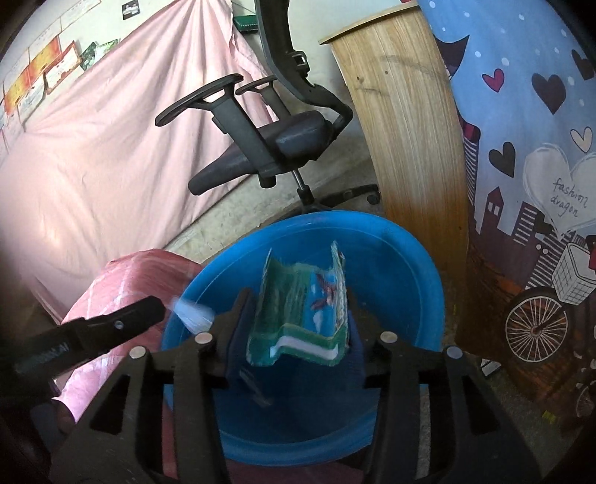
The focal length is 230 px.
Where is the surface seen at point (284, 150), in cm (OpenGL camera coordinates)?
(-2.4, 20.7, -51.9)

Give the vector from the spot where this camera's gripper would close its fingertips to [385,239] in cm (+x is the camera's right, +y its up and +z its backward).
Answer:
(8.8, 3.4, -8.1)

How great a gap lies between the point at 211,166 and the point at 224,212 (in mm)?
612

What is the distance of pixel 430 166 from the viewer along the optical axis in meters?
0.439

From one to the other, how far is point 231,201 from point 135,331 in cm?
116.4

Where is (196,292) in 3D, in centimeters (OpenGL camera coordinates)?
(-11.9, -6.7, -25.6)

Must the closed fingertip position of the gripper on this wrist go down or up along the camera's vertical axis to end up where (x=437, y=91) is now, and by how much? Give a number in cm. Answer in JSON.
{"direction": "up", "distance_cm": 31.1}

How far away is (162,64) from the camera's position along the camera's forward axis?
72.2 cm

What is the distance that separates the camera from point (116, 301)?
213 mm

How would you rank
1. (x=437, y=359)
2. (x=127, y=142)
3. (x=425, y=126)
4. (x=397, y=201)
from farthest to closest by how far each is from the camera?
(x=127, y=142) > (x=397, y=201) > (x=425, y=126) > (x=437, y=359)

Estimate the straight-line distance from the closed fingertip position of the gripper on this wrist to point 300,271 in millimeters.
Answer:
20

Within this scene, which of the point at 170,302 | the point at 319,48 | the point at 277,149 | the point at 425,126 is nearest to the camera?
the point at 170,302

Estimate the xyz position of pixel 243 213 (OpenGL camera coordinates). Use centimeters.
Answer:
(-28.8, 13.6, -127.1)

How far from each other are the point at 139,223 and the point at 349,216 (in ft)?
3.730

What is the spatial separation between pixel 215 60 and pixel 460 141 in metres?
1.083

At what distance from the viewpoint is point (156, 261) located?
0.313m

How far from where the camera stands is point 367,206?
102.0cm

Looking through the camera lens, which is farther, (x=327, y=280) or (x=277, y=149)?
(x=277, y=149)

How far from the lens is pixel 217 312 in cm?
26.5

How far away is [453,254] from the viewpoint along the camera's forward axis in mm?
522

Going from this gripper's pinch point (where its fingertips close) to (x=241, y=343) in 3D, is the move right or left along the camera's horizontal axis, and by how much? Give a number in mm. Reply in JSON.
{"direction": "left", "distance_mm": 23}

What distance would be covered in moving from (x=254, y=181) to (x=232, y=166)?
0.691 meters

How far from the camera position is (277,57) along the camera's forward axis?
1.282 ft

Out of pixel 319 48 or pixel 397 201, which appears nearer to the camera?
pixel 397 201

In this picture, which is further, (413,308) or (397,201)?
(397,201)

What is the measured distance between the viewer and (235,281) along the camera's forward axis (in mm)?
290

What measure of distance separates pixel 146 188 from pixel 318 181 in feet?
3.228
